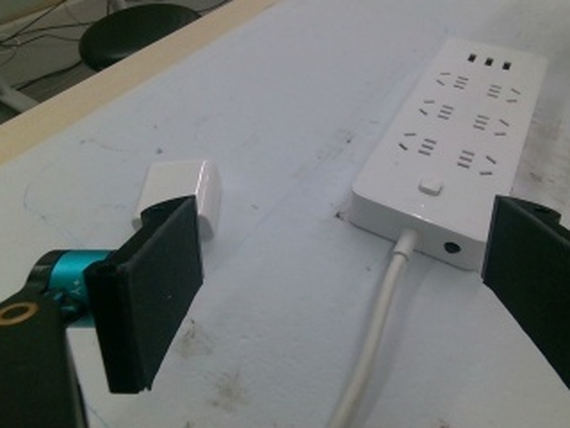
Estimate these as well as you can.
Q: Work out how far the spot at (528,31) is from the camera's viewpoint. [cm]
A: 42.1 cm
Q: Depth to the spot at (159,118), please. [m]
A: 0.337 m
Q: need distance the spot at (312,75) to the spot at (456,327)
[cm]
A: 27.2 cm
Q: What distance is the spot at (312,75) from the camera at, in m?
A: 0.376 m
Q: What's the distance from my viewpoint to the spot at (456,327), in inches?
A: 7.7 in
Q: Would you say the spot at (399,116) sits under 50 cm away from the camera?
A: yes
